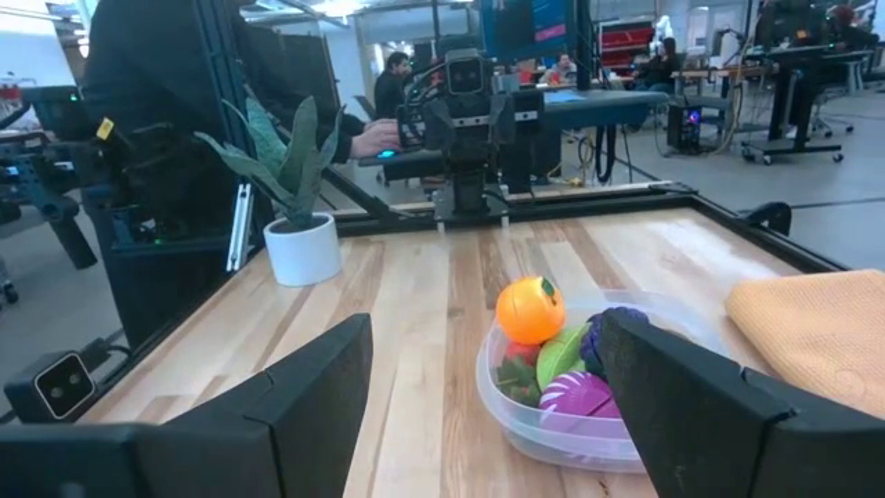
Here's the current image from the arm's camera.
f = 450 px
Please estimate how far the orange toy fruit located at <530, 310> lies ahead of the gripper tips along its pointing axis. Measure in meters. roughly 0.210m
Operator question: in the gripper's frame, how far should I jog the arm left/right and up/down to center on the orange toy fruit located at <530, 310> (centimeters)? right by 5.4cm, down by 10.6cm
